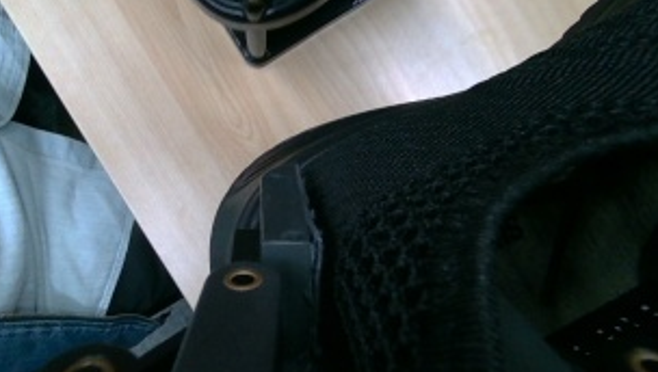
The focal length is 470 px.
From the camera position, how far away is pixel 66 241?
1.392 ft

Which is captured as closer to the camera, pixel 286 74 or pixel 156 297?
pixel 286 74

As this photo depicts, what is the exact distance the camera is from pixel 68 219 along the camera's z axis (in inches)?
16.78

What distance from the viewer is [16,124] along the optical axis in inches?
16.47

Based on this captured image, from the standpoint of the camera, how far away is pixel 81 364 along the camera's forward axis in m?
0.055

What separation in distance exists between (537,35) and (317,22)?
193 millimetres

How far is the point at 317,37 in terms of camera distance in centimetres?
40.0

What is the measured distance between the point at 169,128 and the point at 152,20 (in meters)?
0.094

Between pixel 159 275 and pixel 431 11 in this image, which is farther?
pixel 159 275

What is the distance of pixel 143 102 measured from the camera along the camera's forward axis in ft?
1.255

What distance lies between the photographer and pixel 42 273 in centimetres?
41.4

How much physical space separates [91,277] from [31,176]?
4.46 inches

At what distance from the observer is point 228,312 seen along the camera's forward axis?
66 mm

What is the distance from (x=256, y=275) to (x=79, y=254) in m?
0.427

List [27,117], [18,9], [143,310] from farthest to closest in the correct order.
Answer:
[143,310]
[27,117]
[18,9]

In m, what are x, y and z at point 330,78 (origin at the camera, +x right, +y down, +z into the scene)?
(0.000, -0.092, 0.403)

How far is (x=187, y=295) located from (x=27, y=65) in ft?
0.923

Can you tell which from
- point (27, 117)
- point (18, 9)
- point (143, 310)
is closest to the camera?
point (18, 9)

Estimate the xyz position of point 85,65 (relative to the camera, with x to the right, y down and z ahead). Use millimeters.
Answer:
(-206, -102, 375)

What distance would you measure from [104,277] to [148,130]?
0.546ft

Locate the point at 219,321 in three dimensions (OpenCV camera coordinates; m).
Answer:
(-0.015, 0.019, 0.064)

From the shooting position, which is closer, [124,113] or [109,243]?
[124,113]

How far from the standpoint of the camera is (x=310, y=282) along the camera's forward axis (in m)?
0.084
